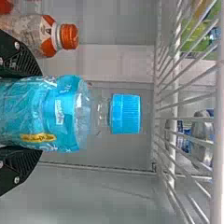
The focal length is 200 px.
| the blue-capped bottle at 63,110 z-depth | 0.14 meters |
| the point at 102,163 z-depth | 0.44 meters |
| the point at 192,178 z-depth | 0.17 meters |
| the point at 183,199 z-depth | 0.29 meters |
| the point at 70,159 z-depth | 0.45 meters |
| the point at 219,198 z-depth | 0.11 meters |
